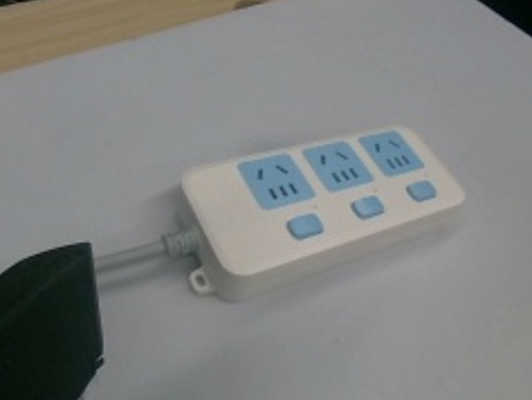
narrower than 100 mm, the power strip? (Y/N)
Y

please estimate depth for the power strip
Use millimeters. Number only.
264

